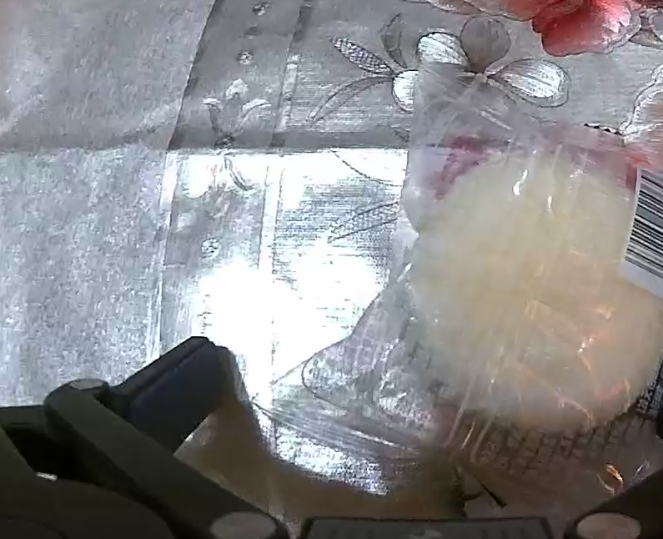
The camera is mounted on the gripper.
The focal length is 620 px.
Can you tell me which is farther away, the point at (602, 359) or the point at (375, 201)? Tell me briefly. Probably the point at (375, 201).
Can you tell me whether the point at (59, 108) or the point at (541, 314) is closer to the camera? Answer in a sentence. Pretty sure it's the point at (541, 314).
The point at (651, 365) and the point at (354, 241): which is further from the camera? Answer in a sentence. The farther one is the point at (354, 241).
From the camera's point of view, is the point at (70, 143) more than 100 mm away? Yes.
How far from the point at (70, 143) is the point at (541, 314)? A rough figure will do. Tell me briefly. Approximately 147 mm.
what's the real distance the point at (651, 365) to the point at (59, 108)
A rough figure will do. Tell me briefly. Approximately 182 mm.
